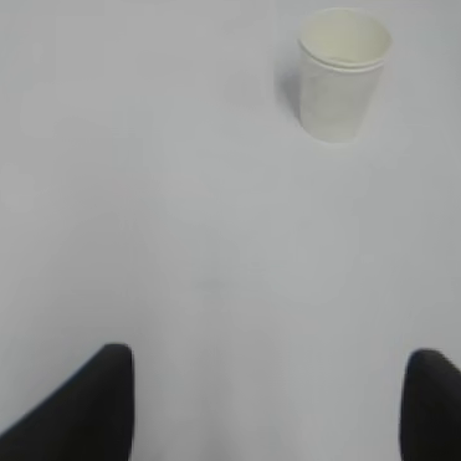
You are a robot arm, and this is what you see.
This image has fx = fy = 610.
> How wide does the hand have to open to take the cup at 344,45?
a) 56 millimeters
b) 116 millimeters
a
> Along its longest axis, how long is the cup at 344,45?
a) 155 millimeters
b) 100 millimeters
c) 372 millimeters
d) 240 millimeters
b
